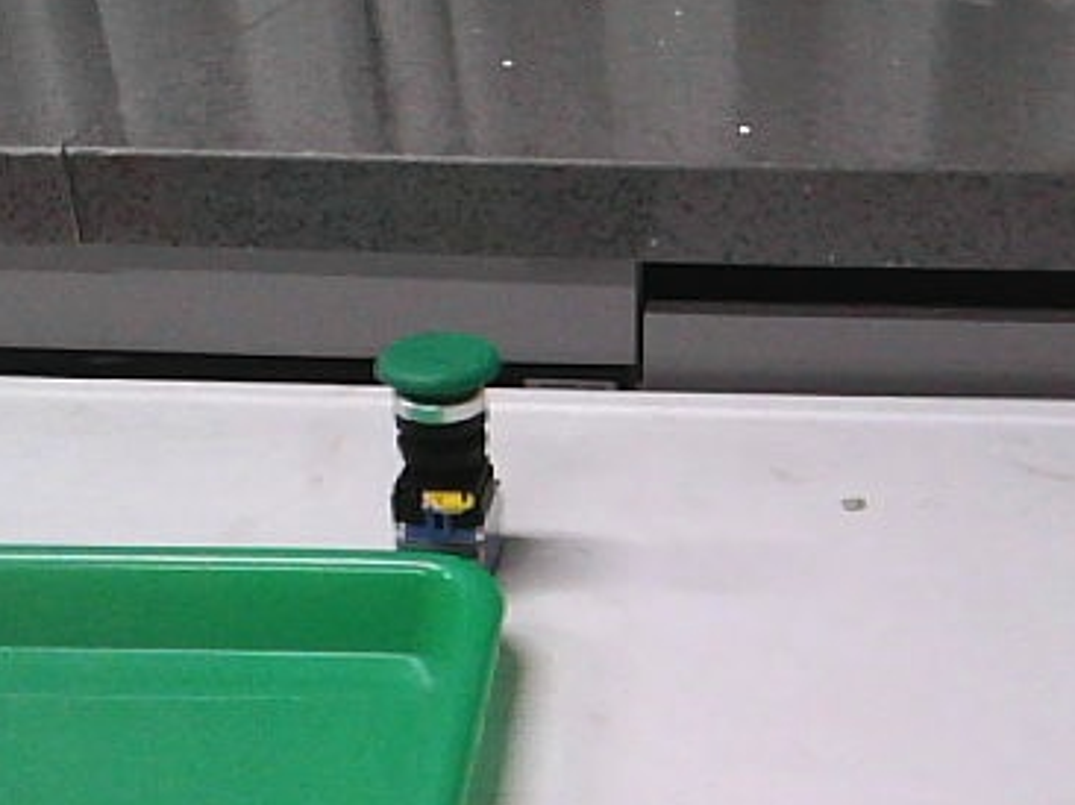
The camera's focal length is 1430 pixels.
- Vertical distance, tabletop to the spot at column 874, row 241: 68 millimeters
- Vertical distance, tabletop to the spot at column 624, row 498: 0 millimeters
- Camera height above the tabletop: 253 millimeters
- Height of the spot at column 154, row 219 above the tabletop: 72 millimeters
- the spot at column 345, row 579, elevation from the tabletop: 25 millimeters
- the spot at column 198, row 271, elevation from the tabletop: 48 millimeters
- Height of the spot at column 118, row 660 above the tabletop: 0 millimeters
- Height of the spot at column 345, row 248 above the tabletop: 61 millimeters
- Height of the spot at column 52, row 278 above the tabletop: 43 millimeters
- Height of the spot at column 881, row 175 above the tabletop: 94 millimeters
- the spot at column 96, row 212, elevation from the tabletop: 74 millimeters
